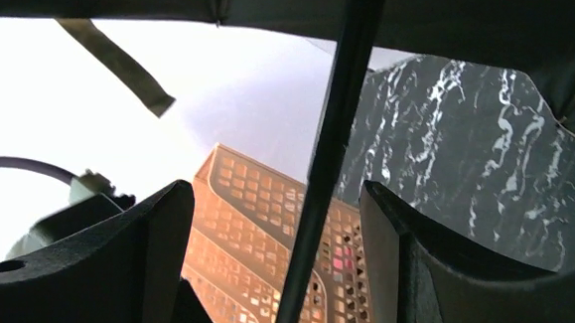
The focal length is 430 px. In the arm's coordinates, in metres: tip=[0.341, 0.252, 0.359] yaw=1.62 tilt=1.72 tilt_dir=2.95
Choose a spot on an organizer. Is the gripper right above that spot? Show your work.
Organizer: pixel (237, 214)
Going straight down, the gripper lands: below the image
Gap right in the image ≈ -0.286 m
Gap up in the image ≈ 0.298 m
Image right, in the arm's axes = (cos(yaw), sin(yaw)) = (cos(1.62), sin(1.62)) = (-0.049, 0.999)
Image up, in the arm's axes = (-sin(yaw), cos(yaw)) = (-0.999, -0.049)
Move = gap right × image right + gap up × image up = -0.286 × (-0.049, 0.999) + 0.298 × (-0.999, -0.049) = (-0.284, -0.300) m
New position = tip + move = (0.341, 0.252) + (-0.284, -0.300) = (0.057, -0.048) m
Length of the move = √((-0.284)² + (-0.300)²) = 0.413 m
Lined up (within 0.02 m)? 0.413 ≥ 0.02, so no
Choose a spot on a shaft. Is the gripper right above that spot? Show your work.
Shaft: pixel (337, 115)
Going straight down, the gripper lands: below the image
Gap right in the image ≈ 0.038 m
Gap up in the image ≈ -0.006 m (as if seen from straight overhead; perspective puts the point's pixel above the landing spot)
Image right, in the arm's axes = (cos(yaw), sin(yaw)) = (cos(1.62), sin(1.62)) = (-0.049, 0.999)
Image up, in the arm's axes = (-sin(yaw), cos(yaw)) = (-0.999, -0.049)
Move = gap right × image right + gap up × image up = 0.038 × (-0.049, 0.999) + (-0.006) × (-0.999, -0.049) = (0.004, 0.038) m
New position = tip + move = (0.341, 0.252) + (0.004, 0.038) = (0.345, 0.290) m
Length of the move = √(0.004² + 0.038²) = 0.038 m
Lined up (within 0.02 m)? 0.038 ≥ 0.02, so no
